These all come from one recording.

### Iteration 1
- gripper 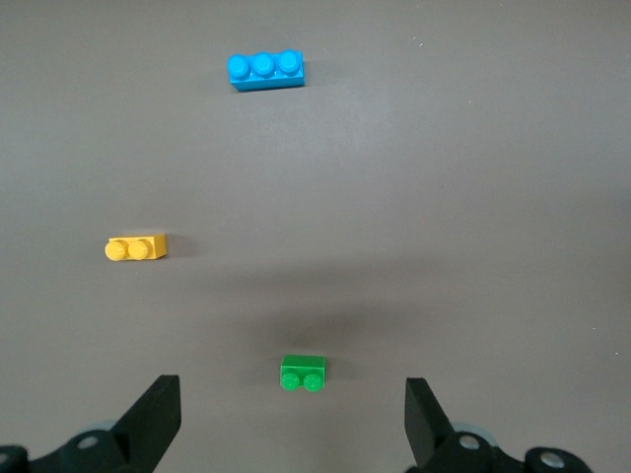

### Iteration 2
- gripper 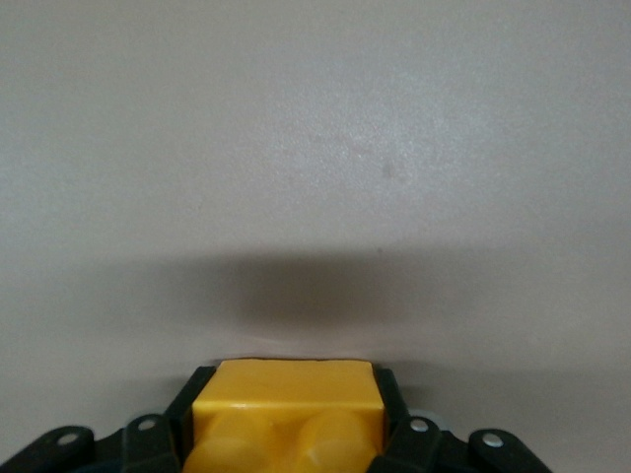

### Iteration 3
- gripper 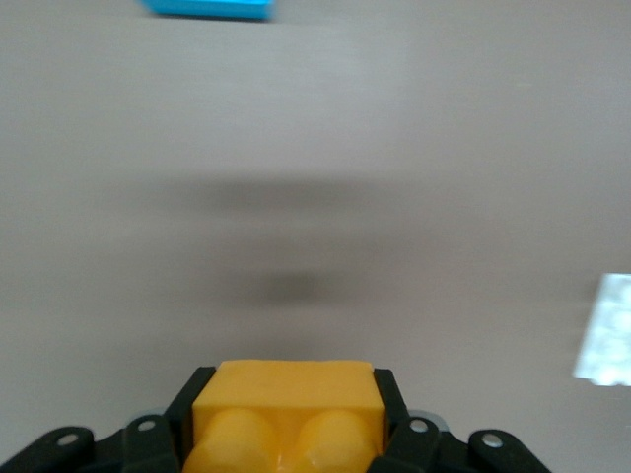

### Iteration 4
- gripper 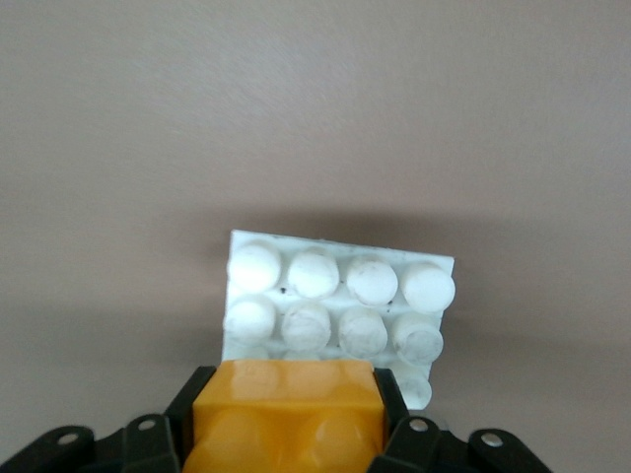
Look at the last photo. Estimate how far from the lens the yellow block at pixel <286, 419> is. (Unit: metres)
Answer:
0.119 meters.

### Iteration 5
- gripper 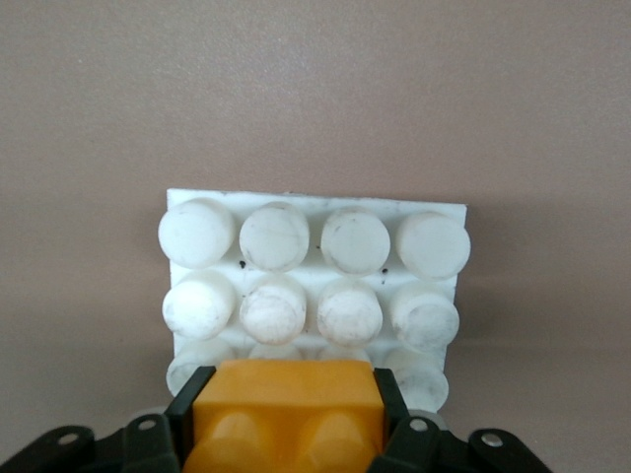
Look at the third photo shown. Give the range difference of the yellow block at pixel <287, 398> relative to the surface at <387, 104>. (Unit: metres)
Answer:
-0.207 meters.
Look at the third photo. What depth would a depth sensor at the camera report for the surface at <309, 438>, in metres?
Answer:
0.114 meters.
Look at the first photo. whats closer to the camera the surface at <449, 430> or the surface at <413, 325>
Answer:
The surface at <449, 430>.
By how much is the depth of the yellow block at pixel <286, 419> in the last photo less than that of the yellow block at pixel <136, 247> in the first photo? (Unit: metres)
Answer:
0.384 meters.
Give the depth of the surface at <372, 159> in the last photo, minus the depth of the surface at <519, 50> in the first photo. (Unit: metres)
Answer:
-0.345 meters.
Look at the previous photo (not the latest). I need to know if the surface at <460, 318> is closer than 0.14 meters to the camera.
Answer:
Nope.
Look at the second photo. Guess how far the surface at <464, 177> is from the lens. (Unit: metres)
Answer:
0.151 meters.
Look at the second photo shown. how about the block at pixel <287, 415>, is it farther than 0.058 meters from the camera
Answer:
Yep.
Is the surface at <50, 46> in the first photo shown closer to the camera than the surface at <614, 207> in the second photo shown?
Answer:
Nope.
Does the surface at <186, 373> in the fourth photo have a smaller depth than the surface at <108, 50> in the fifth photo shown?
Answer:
Nope.
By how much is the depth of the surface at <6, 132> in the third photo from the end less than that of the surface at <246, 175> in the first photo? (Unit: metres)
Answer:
0.221 meters.
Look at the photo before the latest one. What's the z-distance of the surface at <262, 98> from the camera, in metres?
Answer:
0.202 meters.
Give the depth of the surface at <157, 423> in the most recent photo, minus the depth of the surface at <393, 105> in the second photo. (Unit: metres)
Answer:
-0.039 meters.
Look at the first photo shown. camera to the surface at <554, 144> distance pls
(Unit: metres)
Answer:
0.525 meters.
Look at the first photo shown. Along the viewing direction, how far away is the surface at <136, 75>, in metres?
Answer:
0.521 meters.
